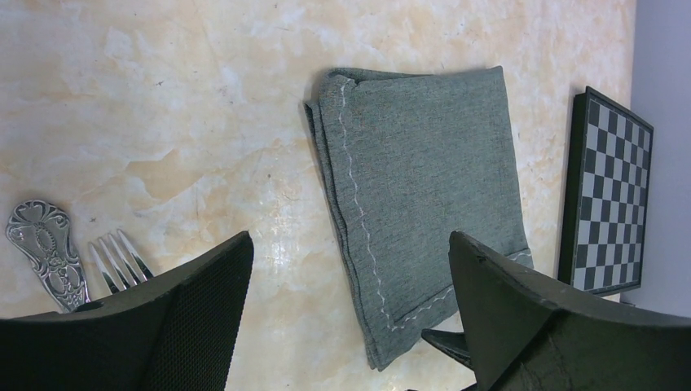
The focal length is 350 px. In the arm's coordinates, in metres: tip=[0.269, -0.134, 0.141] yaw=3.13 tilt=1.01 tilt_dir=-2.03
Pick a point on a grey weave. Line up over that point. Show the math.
Grey weave: at (411, 132)
Spot straight below the gripper: (250, 222)
Offset right in the picture ≈ 0.148 m
Offset up in the picture ≈ 0.078 m
Picture right, in the arm's axes = (cos(yaw), sin(yaw)) = (cos(3.13), sin(3.13)) = (-1.000, 0.012)
Picture up, in the arm's axes = (-sin(yaw), cos(yaw)) = (-0.012, -1.000)
Move = offset right * picture right + offset up * picture up = 0.148 * (-1.000, 0.012) + 0.078 * (-0.012, -1.000) = (-0.149, -0.076) m
Goal = tip + move = (0.269, -0.134) + (-0.149, -0.076) = (0.120, -0.210) m
Length of the move = sqrt((-0.149)^2 + (-0.076)^2) = 0.167 m
Lined up already (within 0.02 m)? 0.167 >= 0.02, so no
